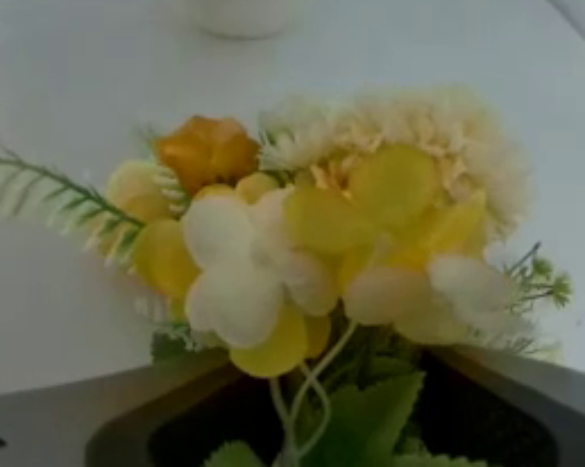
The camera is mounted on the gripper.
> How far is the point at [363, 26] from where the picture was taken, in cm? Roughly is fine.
21 cm
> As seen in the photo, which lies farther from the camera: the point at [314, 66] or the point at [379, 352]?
The point at [314, 66]
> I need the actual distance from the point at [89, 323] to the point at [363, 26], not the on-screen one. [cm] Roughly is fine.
23 cm
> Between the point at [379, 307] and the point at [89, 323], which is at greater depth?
The point at [89, 323]
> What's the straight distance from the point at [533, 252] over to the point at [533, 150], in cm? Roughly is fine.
7 cm
